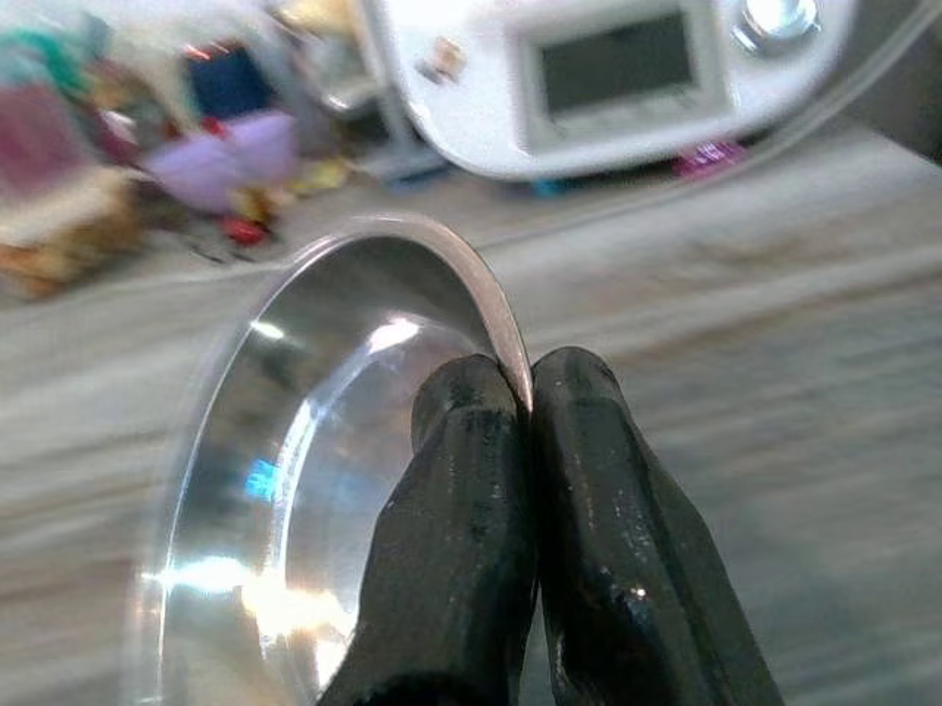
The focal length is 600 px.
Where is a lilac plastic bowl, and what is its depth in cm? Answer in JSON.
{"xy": [200, 168], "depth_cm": 49.5}
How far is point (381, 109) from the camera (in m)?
0.539
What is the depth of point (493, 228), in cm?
36.3
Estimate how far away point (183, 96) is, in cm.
62.9
